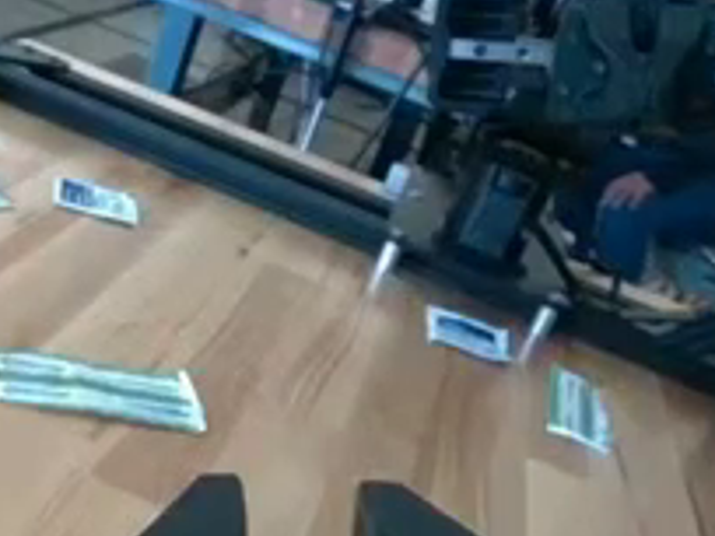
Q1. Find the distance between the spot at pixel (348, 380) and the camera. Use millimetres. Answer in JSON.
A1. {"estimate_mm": 580}

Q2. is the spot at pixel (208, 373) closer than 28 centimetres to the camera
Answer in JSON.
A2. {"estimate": false}

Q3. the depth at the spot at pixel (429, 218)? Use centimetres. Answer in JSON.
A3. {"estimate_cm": 77}

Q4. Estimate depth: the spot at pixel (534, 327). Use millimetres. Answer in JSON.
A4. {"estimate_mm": 754}

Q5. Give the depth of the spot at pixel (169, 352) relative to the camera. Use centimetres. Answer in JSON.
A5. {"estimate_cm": 52}

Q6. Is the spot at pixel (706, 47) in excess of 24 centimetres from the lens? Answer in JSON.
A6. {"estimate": true}

